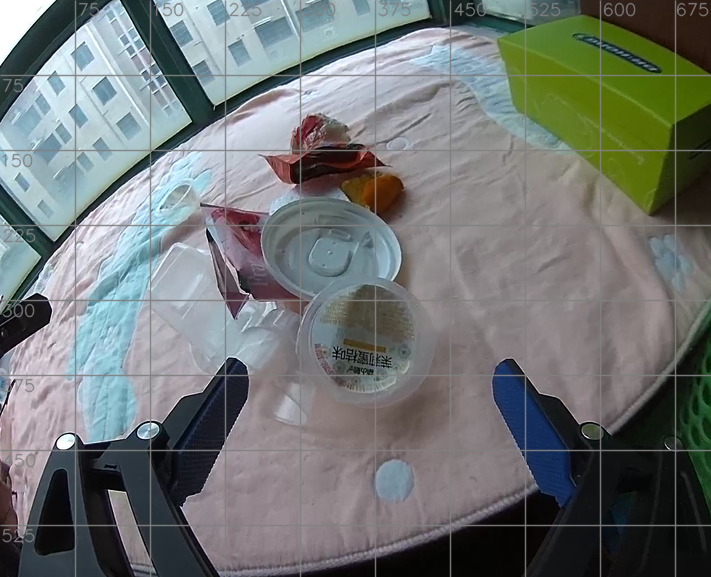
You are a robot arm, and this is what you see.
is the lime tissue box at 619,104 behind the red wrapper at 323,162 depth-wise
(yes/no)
no
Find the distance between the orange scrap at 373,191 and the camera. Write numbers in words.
twenty-six centimetres
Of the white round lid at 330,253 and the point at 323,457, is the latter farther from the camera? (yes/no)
no
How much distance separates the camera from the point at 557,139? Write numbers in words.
twenty-five centimetres
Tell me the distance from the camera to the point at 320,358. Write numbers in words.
sixteen centimetres
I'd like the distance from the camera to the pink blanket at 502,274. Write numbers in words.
twenty centimetres
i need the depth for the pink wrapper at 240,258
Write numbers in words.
twenty-one centimetres
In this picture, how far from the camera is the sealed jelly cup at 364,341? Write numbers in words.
seventeen centimetres
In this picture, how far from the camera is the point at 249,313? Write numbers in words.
twenty-six centimetres
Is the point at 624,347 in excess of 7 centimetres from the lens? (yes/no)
yes
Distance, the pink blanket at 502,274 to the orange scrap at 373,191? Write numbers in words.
twelve centimetres
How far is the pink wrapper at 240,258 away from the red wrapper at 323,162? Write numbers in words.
eleven centimetres
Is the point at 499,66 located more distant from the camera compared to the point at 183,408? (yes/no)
yes
